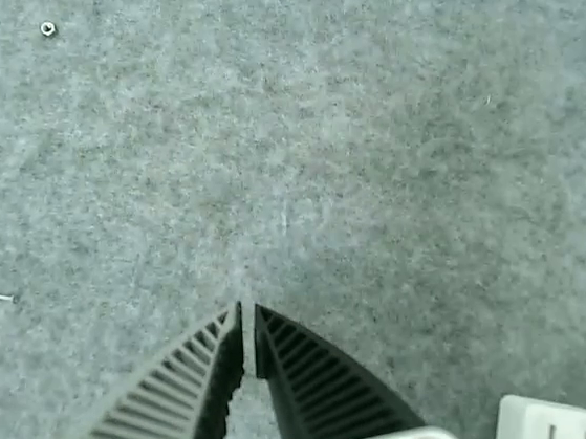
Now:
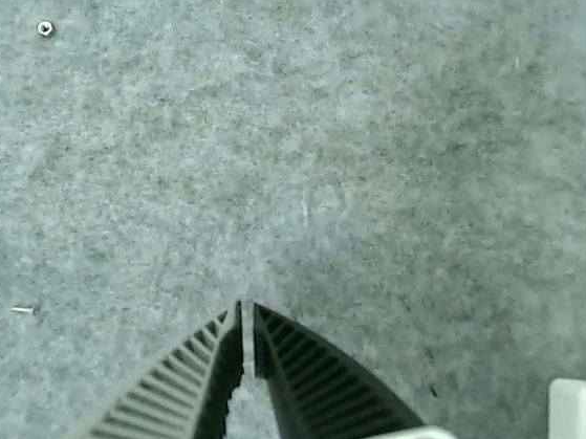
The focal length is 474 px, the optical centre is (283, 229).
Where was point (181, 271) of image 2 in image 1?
[162, 270]
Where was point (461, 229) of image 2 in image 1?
[428, 249]
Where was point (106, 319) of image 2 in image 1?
[84, 311]
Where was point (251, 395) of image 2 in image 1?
hidden
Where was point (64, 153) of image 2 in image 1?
[56, 149]
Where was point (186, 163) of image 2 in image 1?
[174, 168]
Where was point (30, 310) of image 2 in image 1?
[10, 298]
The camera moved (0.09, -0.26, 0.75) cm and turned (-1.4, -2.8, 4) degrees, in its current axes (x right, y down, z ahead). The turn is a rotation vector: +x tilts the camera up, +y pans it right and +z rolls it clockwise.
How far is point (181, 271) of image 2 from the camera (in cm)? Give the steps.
Match in image 1: (162, 270)
Lens distortion: small
Corrected for the turn = (162, 270) rotated by (1.4, 2.8, -4) degrees = (189, 265)
Shift in x = 189 - 181 = 8 px, too small to triangulate
Depth: about 16.9 cm
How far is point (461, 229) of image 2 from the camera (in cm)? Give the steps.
Match in image 1: (428, 249)
Lens distortion: small
Corrected for the turn = (428, 249) rotated by (1.4, 2.8, -4) degrees = (454, 227)
Shift in x = 454 - 461 = -7 px, too small to triangulate
Depth: about 16.7 cm
